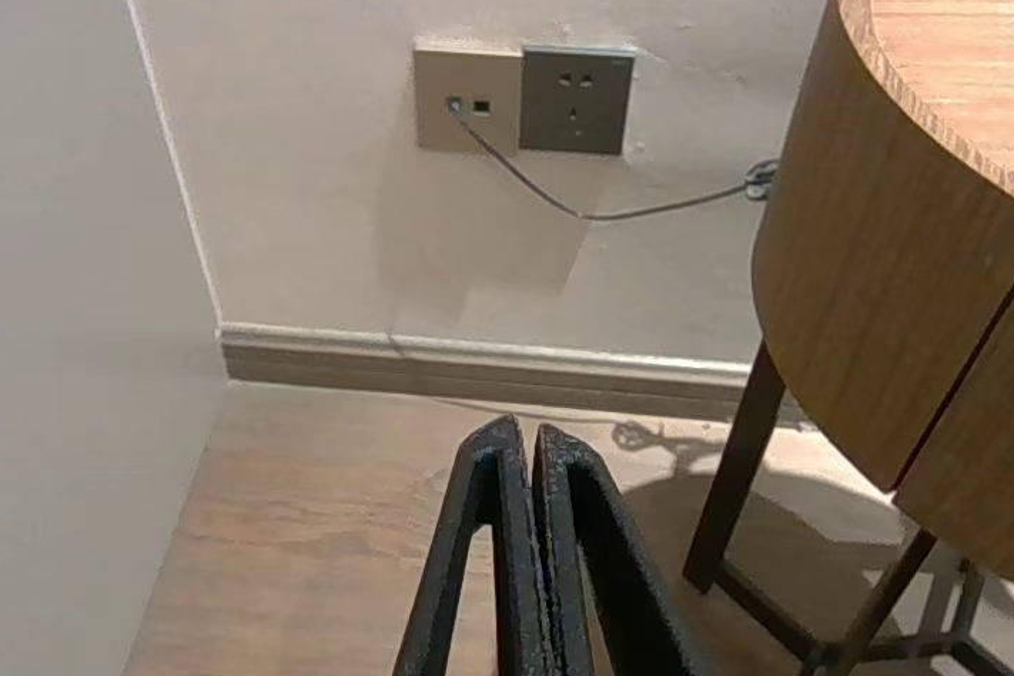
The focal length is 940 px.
(1) Jaw opening for the wall socket at 574,79? Tell me briefly.
Solution: Looks like 91mm.
(2) the depth at the wall socket at 574,79? Tell me briefly.
Solution: Around 783mm.
